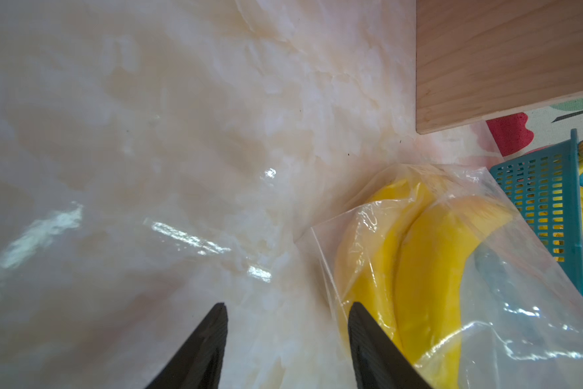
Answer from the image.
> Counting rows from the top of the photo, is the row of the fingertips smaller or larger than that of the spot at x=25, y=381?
Smaller.
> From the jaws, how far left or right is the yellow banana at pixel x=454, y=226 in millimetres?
Right 107 mm.
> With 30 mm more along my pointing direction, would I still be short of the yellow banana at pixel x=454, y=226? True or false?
True.
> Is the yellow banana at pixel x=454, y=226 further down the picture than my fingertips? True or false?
False.
